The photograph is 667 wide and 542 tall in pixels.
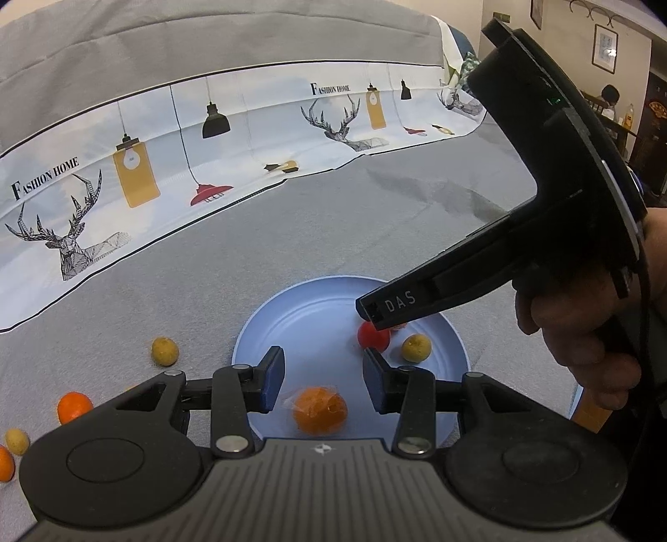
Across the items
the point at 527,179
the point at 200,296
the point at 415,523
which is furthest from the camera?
the point at 527,179

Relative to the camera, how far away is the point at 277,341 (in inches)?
11.12

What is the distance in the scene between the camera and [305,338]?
289mm

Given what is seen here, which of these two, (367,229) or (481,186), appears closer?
(367,229)

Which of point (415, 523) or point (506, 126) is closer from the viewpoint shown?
point (415, 523)

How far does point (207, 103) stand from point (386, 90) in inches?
20.93

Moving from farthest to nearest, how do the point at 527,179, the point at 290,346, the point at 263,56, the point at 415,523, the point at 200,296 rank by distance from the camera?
1. the point at 527,179
2. the point at 263,56
3. the point at 200,296
4. the point at 290,346
5. the point at 415,523

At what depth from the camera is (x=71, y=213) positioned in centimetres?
38.1

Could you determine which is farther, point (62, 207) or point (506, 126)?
point (62, 207)

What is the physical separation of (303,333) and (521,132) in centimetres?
24.9

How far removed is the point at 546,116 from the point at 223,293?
329 millimetres

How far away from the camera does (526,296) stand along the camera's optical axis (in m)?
0.123

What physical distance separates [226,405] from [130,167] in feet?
1.711

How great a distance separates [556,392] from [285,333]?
291 mm

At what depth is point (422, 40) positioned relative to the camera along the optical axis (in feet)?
2.659

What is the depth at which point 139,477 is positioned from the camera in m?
0.044

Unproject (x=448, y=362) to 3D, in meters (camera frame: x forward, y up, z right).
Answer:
(0.261, -0.076, 0.112)

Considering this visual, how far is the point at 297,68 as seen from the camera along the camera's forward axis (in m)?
0.565

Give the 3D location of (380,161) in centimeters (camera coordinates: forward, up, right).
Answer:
(61.4, 24.9, 11.6)

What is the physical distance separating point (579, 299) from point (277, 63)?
2.181 ft

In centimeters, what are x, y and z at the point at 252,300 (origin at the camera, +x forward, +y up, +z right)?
(32.8, -2.2, -7.9)

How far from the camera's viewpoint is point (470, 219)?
18.41 inches

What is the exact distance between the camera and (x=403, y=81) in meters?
0.802
